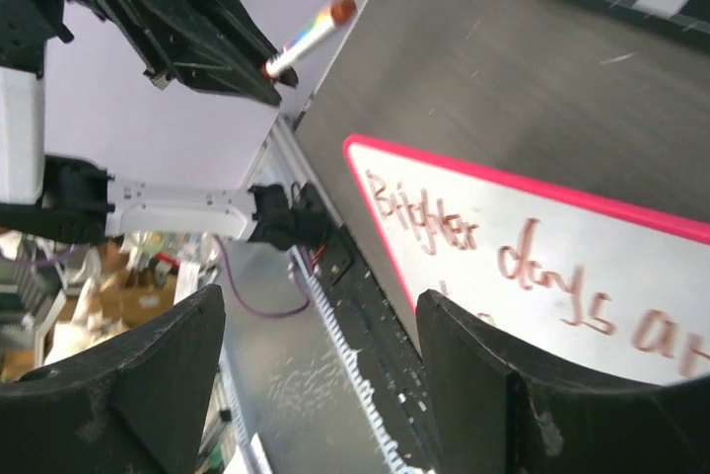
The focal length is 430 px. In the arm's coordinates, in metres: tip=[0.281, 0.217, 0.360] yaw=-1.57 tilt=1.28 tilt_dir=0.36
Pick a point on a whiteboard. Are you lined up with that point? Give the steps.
Whiteboard: pixel (611, 280)
Spot straight below the gripper: (553, 318)
Error right in the image ~ 0.048 m
Error up in the image ~ 0.014 m
Image right, in the arm's axes = (cos(yaw), sin(yaw)) = (cos(-1.57), sin(-1.57)) = (0.001, -1.000)
Image up, in the arm's axes = (-sin(yaw), cos(yaw)) = (1.000, 0.001)
Move = error right * image right + error up * image up = 0.048 * (0.001, -1.000) + 0.014 * (1.000, 0.001) = (0.014, -0.048) m
Target = tip + move = (0.281, 0.217) + (0.014, -0.048) = (0.295, 0.169) m
Length of the move = sqrt(0.014**2 + (-0.048)**2) = 0.050 m
Lined up (within 0.02 m)? 0.050 >= 0.02, so no
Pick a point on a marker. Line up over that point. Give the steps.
Marker: pixel (274, 64)
Spot straight below the gripper: (553, 318)
Error right in the image ~ -0.078 m
Error up in the image ~ 0.148 m
Image right, in the arm's axes = (cos(yaw), sin(yaw)) = (cos(-1.57), sin(-1.57)) = (0.001, -1.000)
Image up, in the arm's axes = (-sin(yaw), cos(yaw)) = (1.000, 0.001)
Move = error right * image right + error up * image up = -0.078 * (0.001, -1.000) + 0.148 * (1.000, 0.001) = (0.148, 0.078) m
Target = tip + move = (0.281, 0.217) + (0.148, 0.078) = (0.429, 0.295) m
Length of the move = sqrt(0.148**2 + 0.078**2) = 0.167 m
Lined up to begin with (within 0.02 m)? 0.167 >= 0.02, so no
